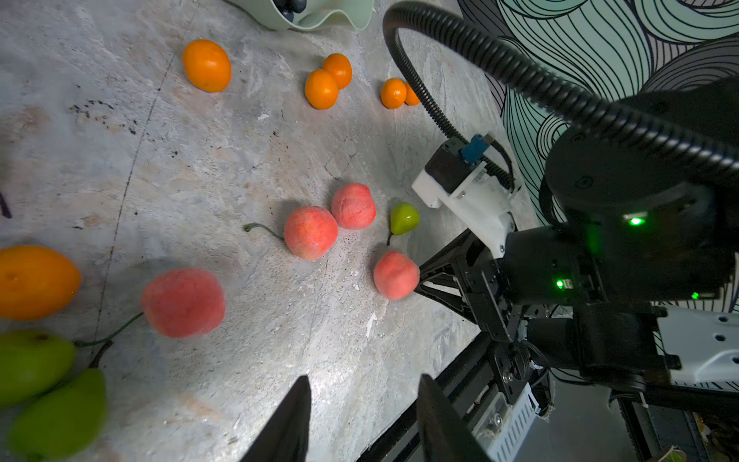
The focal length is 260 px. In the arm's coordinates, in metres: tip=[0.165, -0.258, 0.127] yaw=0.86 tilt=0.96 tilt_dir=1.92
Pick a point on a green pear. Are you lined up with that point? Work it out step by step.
Green pear: pixel (57, 426)
Where the gripper would land if lowered vertically: (264, 360)
Gap right in the image: about -0.092 m
Gap up in the image: about -0.017 m
Image right, in the arm's axes = (cos(yaw), sin(yaw)) = (cos(0.86), sin(0.86)) = (0.652, 0.758)
Image up, in the arm's axes = (-sin(yaw), cos(yaw)) = (-0.758, 0.652)
Move = gap right * image right + gap up * image up = -0.092 * (0.652, 0.758) + (-0.017) * (-0.758, 0.652) = (-0.047, -0.081) m
Goal = tip + move = (0.165, -0.258) + (-0.047, -0.081) = (0.118, -0.339) m
Length of the move = sqrt((-0.047)^2 + (-0.081)^2) = 0.094 m
Lined up (within 0.02 m)? 0.094 >= 0.02, so no
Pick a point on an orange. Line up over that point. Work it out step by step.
Orange: pixel (206, 61)
Where the gripper would land if lowered vertically: (264, 360)
Gap right in the image: about -0.072 m
Gap up in the image: about 0.190 m
Image right, in the arm's axes = (cos(yaw), sin(yaw)) = (cos(0.86), sin(0.86)) = (0.652, 0.758)
Image up, in the arm's axes = (-sin(yaw), cos(yaw)) = (-0.758, 0.652)
Move = gap right * image right + gap up * image up = -0.072 * (0.652, 0.758) + 0.190 * (-0.758, 0.652) = (-0.191, 0.069) m
Goal = tip + move = (0.165, -0.258) + (-0.191, 0.069) = (-0.026, -0.189) m
Length of the move = sqrt((-0.191)^2 + 0.069^2) = 0.203 m
Lined up before the move (within 0.02 m)? 0.203 >= 0.02, so no
